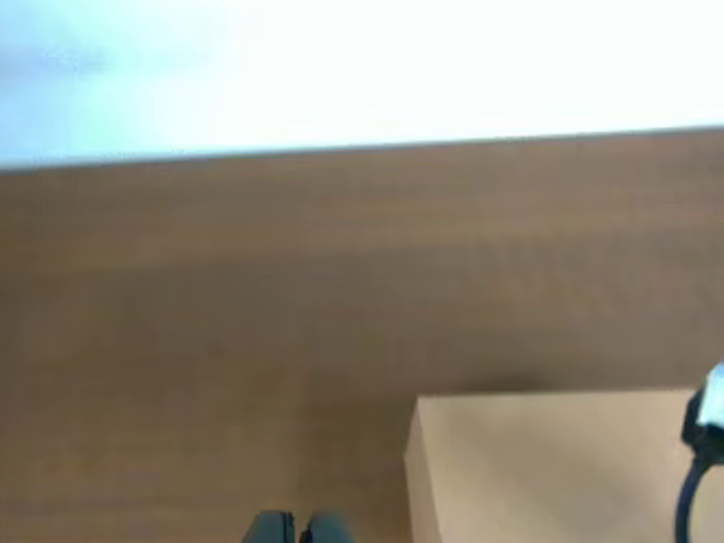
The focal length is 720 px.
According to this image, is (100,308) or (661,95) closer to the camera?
(100,308)

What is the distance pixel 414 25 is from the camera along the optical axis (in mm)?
690

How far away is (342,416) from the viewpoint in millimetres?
596

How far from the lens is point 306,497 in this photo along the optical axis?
21.70 inches

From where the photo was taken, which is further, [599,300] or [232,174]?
[232,174]

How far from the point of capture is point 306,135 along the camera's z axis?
77.7 cm

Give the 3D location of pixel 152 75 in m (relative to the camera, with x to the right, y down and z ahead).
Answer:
(-0.206, -0.192, 0.695)

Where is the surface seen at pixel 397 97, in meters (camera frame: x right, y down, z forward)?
(0.035, -0.180, 0.756)

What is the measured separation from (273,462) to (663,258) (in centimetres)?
42.9

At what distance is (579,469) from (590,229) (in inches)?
13.05

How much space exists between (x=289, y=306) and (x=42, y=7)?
0.347 metres

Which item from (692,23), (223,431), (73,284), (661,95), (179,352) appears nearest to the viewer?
(223,431)

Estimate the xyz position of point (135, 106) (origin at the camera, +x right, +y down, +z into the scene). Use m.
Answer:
(-0.232, -0.168, 0.719)

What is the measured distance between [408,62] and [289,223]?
0.199m

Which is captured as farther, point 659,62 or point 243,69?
point 659,62

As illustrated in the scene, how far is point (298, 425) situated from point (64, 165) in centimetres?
40.3

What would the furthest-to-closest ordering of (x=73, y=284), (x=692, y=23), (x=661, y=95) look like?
(x=661, y=95)
(x=692, y=23)
(x=73, y=284)

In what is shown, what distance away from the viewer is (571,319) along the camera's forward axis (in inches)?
26.34

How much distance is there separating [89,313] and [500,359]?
14.86 inches

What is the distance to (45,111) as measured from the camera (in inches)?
27.93

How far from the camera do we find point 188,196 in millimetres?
741

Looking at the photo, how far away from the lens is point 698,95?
0.805m

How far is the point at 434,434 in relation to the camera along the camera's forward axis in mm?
481
